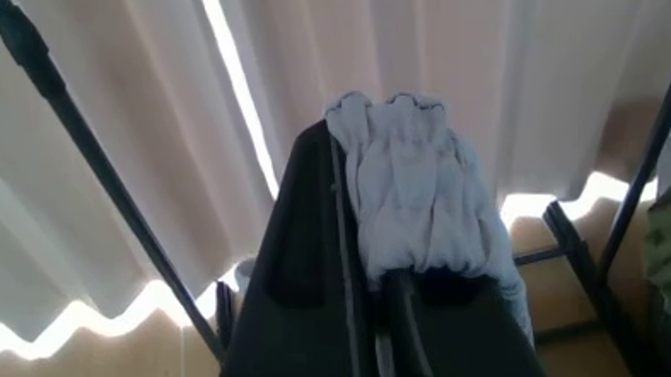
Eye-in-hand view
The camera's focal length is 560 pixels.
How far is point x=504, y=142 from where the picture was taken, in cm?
104.8

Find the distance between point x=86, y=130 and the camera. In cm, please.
59.9

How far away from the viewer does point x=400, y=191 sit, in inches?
3.6

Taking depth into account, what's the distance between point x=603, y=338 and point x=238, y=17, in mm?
896

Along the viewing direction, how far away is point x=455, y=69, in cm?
89.2

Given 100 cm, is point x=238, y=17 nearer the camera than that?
Yep.

